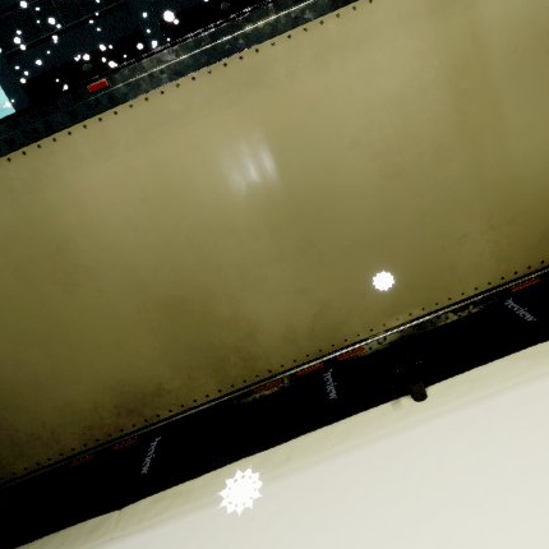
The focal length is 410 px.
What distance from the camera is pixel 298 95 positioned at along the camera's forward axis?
2.83 meters

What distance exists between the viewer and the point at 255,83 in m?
2.79

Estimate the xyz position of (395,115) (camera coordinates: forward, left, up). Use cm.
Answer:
(290, -90, 118)

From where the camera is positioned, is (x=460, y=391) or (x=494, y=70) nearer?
(x=494, y=70)

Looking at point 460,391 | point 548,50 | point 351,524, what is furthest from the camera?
point 460,391

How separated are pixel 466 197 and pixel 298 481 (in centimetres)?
296

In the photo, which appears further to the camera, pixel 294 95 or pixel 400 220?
pixel 400 220

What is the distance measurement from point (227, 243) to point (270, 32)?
5.07ft

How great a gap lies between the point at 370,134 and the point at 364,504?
117 inches

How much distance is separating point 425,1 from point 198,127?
1.80 metres

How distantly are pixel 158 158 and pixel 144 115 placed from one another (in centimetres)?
31

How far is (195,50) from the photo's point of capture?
2.70 meters

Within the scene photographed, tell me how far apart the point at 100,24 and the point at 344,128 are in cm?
2336

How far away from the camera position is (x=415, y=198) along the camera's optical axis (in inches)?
124

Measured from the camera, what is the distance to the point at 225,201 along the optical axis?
3.11 meters

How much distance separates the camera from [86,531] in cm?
457

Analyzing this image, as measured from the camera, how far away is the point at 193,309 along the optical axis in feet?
11.3

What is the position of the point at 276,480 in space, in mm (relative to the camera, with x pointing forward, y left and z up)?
(4077, -30, -1944)

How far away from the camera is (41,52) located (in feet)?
69.1

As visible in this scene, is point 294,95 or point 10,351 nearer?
point 294,95

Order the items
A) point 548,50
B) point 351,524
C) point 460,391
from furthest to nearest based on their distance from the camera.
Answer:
point 460,391, point 351,524, point 548,50

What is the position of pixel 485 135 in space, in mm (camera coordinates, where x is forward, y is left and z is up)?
(2970, -1619, 1064)

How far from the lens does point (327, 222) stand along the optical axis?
319 centimetres
